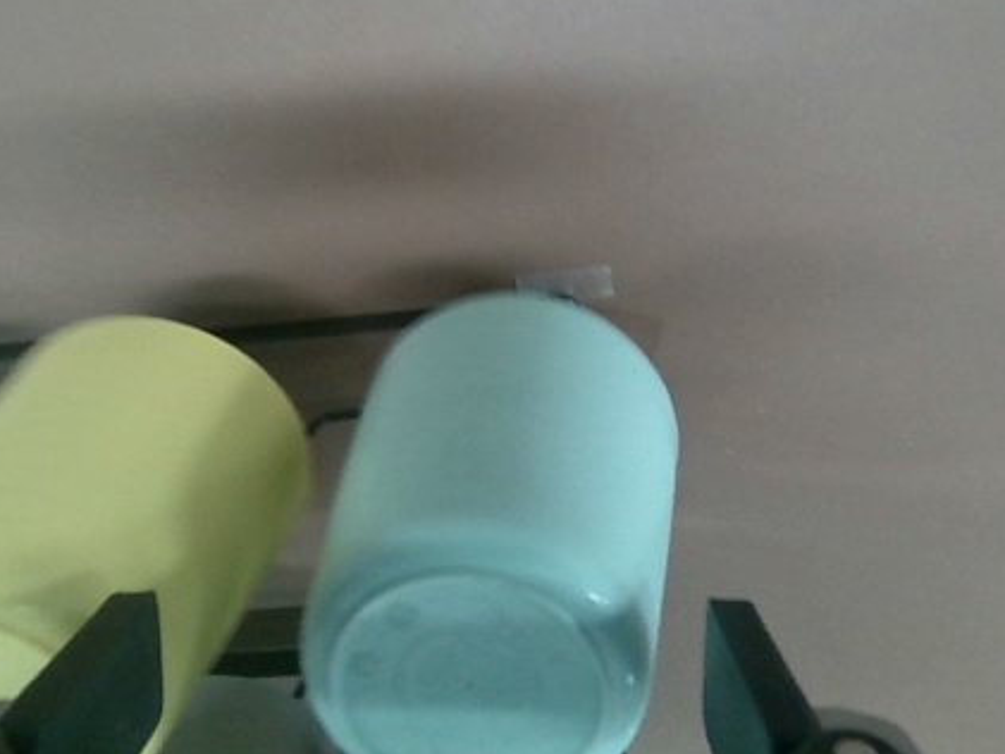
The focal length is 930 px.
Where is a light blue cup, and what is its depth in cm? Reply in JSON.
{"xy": [483, 614], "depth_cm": 14.3}
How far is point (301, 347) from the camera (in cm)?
30.4
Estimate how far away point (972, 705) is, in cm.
34.3
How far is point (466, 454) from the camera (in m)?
0.16
